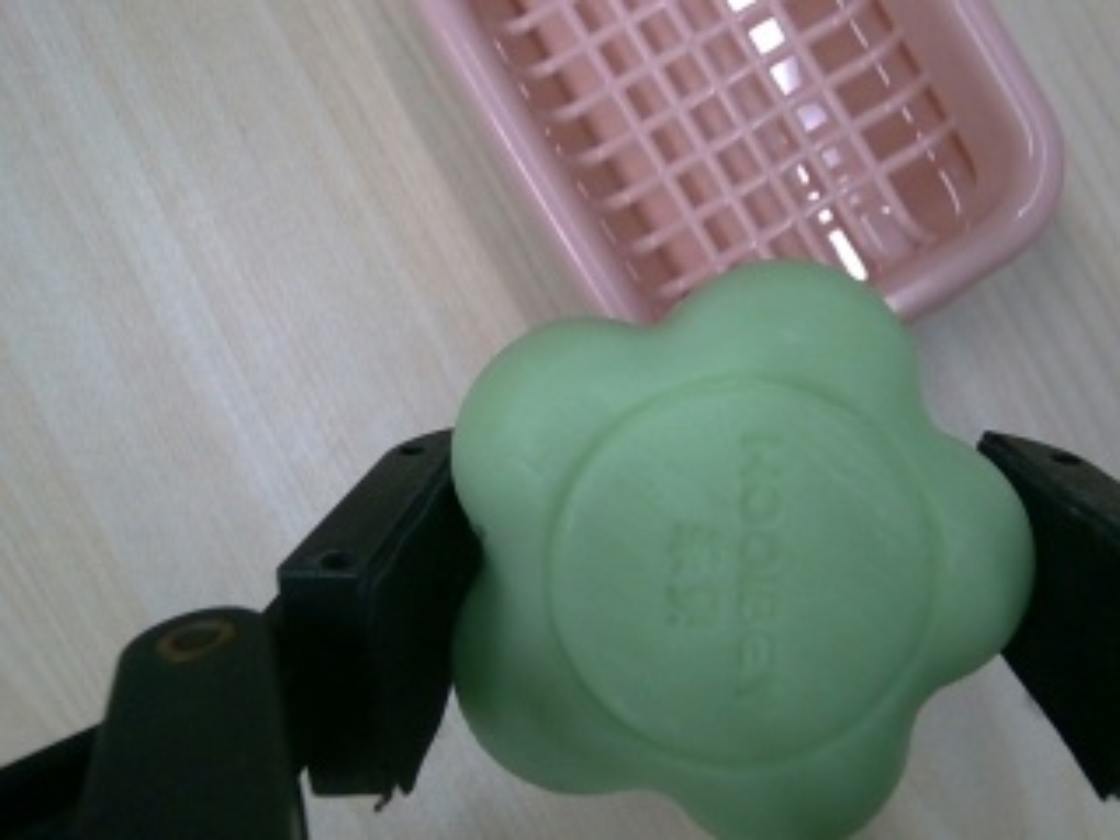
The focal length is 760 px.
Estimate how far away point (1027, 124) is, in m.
0.122
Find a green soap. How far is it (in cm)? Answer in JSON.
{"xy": [757, 572], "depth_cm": 6.8}
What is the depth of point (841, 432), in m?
0.068
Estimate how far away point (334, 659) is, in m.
0.065
